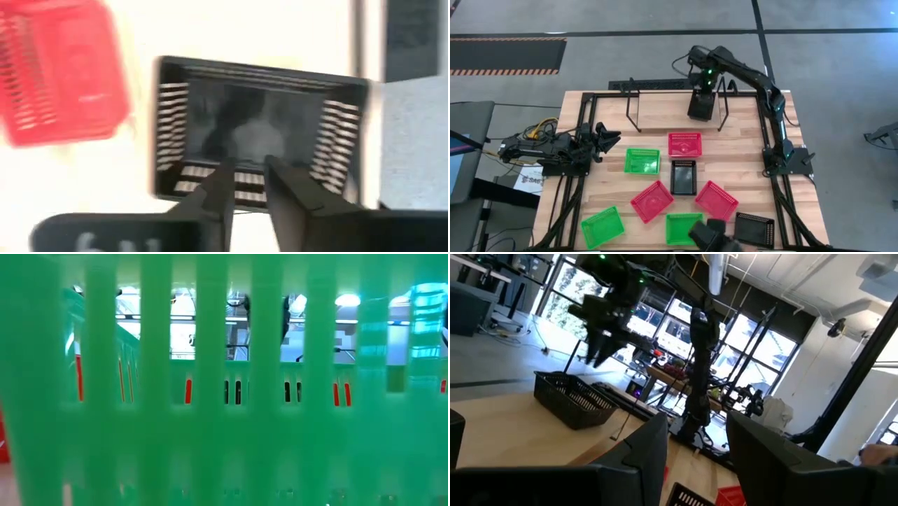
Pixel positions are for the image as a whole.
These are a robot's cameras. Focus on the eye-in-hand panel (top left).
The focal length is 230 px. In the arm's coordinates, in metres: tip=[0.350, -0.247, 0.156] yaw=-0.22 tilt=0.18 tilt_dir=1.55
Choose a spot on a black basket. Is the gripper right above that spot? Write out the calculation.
Black basket: at (255, 126)
Where the gripper would land: (241, 120)
Error right in the picture ≈ 0.015 m
Error up in the picture ≈ -0.007 m
Picture right, in the arm's axes = (cos(yaw), sin(yaw)) = (cos(-0.22), sin(-0.22)) = (0.976, -0.218)
Picture up, in the arm's axes = (-sin(yaw), cos(yaw)) = (0.218, 0.976)
Move = error right × picture right + error up × picture up = 0.015 × (0.976, -0.218) + (-0.007) × (0.218, 0.976) = (0.013, -0.010) m
New position = tip + move = (0.350, -0.247) + (0.013, -0.010) = (0.363, -0.257) m
Length of the move = √(0.013² + (-0.010)²) = 0.016 m
Lined up (within 0.02 m)? 0.016 < 0.02, so yes
